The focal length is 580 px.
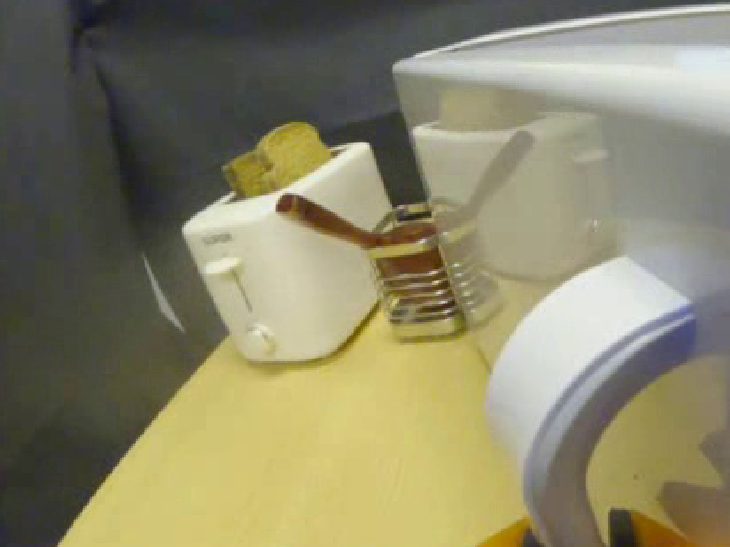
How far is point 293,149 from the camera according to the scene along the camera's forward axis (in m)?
0.584

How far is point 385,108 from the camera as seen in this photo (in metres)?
0.808

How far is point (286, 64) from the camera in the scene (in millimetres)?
812

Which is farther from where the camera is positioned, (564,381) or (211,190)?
(211,190)

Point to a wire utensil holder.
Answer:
[433,275]

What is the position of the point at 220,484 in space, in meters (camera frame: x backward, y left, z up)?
(-0.407, 0.125, -0.179)

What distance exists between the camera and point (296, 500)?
0.366 meters

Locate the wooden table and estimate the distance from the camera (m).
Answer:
(291, 524), 0.345 m

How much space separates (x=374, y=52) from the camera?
77.6 centimetres

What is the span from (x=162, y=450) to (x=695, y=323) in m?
0.491

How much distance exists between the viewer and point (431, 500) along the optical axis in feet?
1.076

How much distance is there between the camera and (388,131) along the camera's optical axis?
0.822 meters

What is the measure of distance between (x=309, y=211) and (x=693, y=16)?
320 millimetres

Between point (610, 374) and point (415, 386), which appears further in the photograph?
point (415, 386)

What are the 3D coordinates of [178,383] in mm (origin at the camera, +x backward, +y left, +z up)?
(-959, 348, -210)

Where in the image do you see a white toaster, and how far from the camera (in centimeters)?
[280,275], 49.7 centimeters

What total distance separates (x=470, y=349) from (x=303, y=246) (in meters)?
0.179

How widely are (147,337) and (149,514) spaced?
56.8 centimetres

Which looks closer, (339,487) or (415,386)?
(339,487)

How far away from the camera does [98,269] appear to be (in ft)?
2.793
